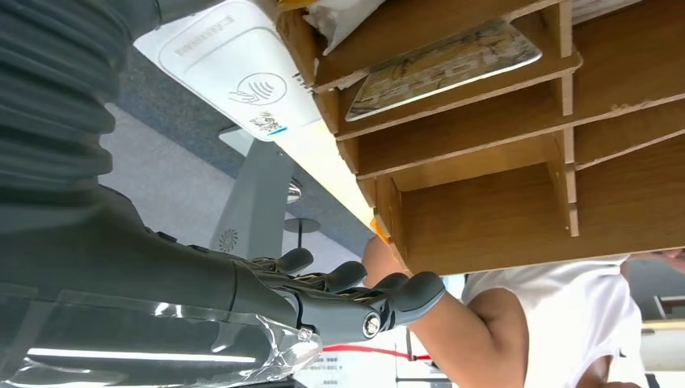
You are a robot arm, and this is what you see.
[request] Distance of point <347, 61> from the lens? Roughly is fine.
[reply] 17 cm
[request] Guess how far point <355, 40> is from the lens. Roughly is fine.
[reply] 17 cm
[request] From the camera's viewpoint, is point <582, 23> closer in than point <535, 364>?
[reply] Yes
